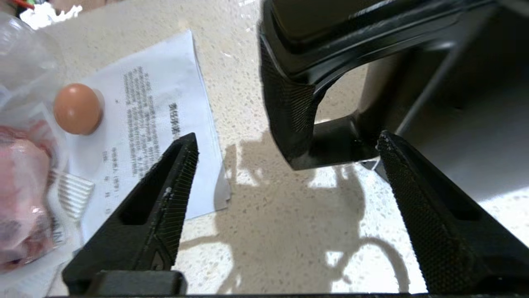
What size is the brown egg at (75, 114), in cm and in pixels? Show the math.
Physical span ≈ 5.7 cm
Edges: (70, 133), (85, 85)
Span in the image = √((85 - 70)² + (133 - 85)²) = 50 px
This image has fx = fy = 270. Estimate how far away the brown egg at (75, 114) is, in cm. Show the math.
Distance from the camera = focal length × physical span / span in the image = 270 × 5.7 / 50 = 30.8 cm
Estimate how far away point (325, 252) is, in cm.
22.2
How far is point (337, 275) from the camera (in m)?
0.21
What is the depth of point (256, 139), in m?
0.27
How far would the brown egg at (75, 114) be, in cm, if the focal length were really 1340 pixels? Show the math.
Distance from the camera = focal length × physical span / span in the image = 1340 × 5.7 / 50 = 152.8 cm
